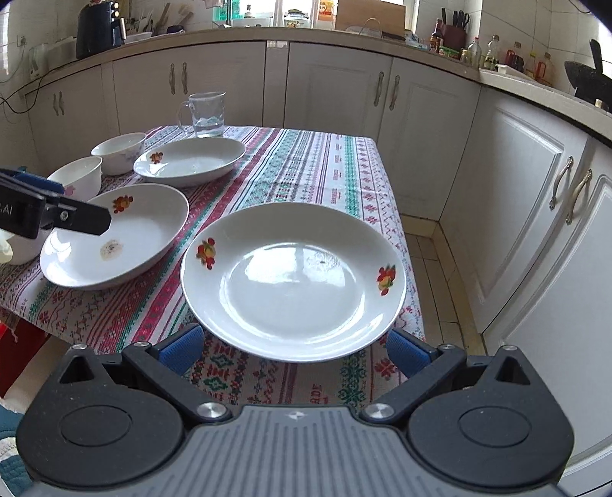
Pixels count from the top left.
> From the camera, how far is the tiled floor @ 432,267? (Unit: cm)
113.9 cm
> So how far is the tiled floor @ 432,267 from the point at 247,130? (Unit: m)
0.947 m
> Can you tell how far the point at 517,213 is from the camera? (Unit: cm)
61.9 cm
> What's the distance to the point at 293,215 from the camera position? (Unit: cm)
28.8 cm
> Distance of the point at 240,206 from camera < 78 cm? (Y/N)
Y
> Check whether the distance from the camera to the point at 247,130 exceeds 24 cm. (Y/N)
Y
